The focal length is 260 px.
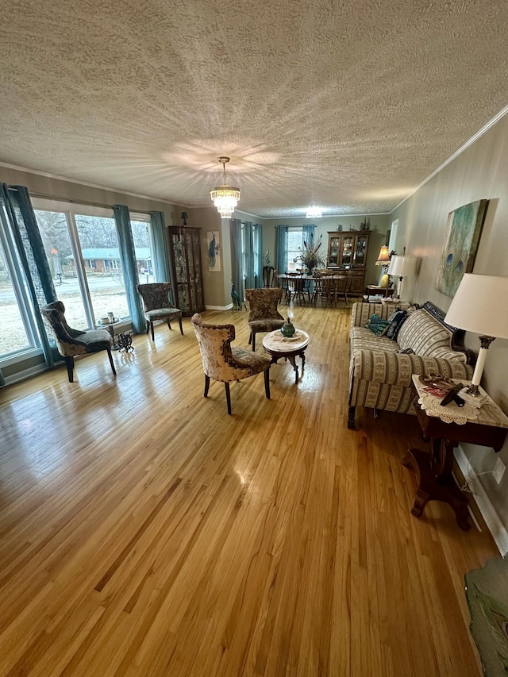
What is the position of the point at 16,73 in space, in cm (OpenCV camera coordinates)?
(-131, -146, 145)

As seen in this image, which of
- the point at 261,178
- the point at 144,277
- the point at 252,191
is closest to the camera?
the point at 261,178

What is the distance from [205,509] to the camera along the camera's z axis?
66.5 inches

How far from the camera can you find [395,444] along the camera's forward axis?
87.5 inches

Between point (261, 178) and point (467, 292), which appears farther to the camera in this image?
point (261, 178)

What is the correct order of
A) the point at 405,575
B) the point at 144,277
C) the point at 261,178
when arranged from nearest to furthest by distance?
1. the point at 405,575
2. the point at 261,178
3. the point at 144,277

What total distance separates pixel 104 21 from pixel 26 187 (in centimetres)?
297

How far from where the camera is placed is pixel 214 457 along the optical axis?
6.93 feet

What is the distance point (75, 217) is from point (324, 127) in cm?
376

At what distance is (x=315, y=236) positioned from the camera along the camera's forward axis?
895 centimetres

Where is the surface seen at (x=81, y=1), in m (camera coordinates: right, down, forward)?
(-0.68, -1.33, 1.05)

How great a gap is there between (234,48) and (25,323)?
12.8 ft

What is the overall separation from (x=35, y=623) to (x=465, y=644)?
186 cm

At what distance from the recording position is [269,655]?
42.5 inches

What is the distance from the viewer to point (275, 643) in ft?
3.65

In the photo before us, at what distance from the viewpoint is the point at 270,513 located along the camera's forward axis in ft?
5.45

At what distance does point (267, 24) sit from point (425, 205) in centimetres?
385

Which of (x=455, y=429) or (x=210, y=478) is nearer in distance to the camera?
(x=455, y=429)

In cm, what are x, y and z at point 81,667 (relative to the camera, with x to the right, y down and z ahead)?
(-68, 130, 104)

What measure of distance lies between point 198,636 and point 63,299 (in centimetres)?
436

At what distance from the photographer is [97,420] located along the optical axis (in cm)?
259

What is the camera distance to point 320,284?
8172 mm

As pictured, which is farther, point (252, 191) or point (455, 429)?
point (252, 191)
